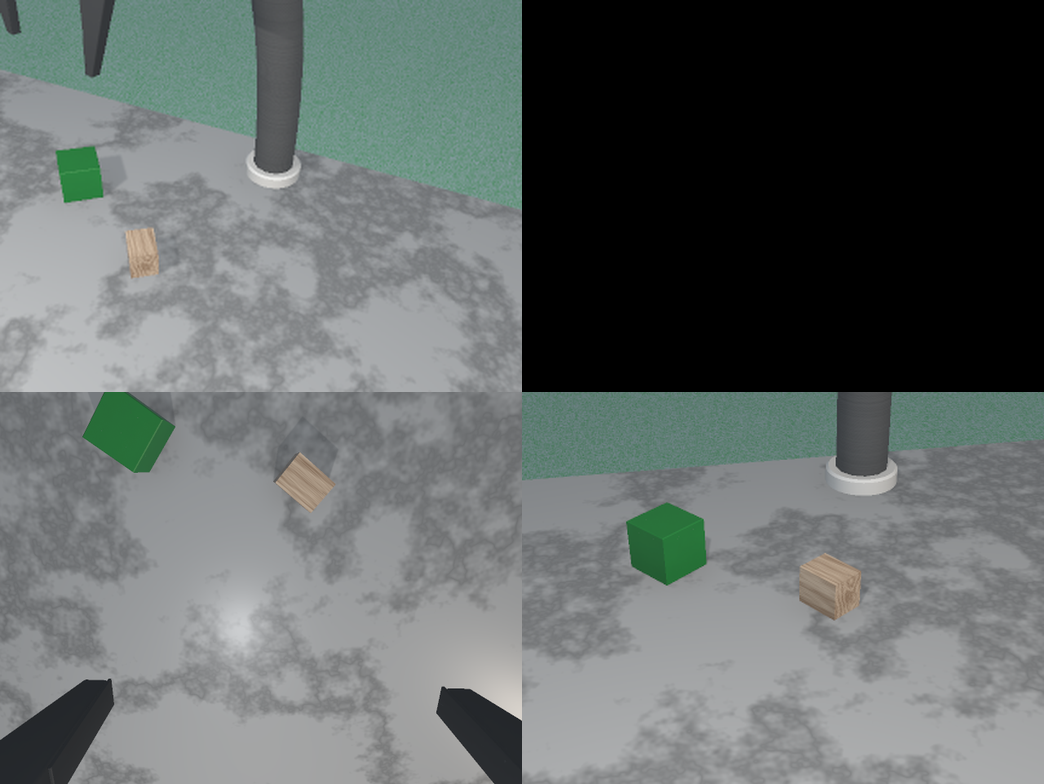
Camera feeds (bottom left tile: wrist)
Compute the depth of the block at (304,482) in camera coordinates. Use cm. 34.8 cm
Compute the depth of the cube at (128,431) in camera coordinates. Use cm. 31.4 cm
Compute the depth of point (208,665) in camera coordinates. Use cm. 45.8 cm
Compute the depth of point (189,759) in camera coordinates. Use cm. 50.8 cm
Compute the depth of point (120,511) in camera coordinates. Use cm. 39.1 cm
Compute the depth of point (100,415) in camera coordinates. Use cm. 30.9 cm
